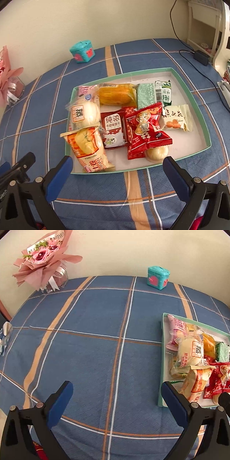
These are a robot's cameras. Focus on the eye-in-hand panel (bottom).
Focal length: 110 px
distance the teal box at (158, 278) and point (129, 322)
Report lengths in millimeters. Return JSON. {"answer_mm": 243}
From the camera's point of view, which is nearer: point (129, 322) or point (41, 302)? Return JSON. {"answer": "point (129, 322)"}
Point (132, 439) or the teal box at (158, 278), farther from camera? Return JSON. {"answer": "teal box at (158, 278)"}
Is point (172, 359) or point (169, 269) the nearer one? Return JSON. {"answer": "point (172, 359)"}
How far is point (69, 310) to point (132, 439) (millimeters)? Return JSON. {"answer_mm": 398}
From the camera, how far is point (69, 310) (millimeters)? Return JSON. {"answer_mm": 337}
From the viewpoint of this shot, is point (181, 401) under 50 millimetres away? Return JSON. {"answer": false}
